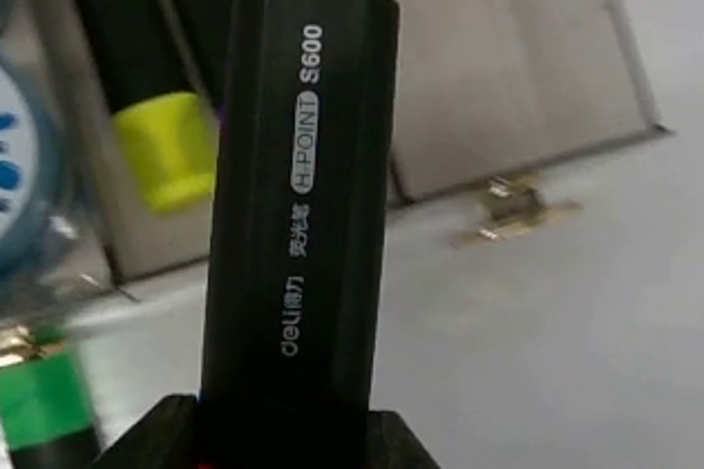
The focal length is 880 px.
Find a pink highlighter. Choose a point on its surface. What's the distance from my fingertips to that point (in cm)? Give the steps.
Where the fingertips would meet: at (279, 423), depth ≈ 14.9 cm
Pink highlighter: at (302, 170), depth ≈ 13.5 cm
Forward = object depth − fingertip depth = 13.5 − 14.9 = -1.4 cm
Right of the fingertips ≈ 0.4 cm
Down from the fingertips ≈ -4.0 cm
Total distance = √(forward² + right² + down²) = √((-1.4)² + 0.4² + (-4.0)²) = 4.3 cm
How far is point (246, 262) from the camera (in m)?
0.14
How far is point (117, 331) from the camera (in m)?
0.29
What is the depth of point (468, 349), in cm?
30.4
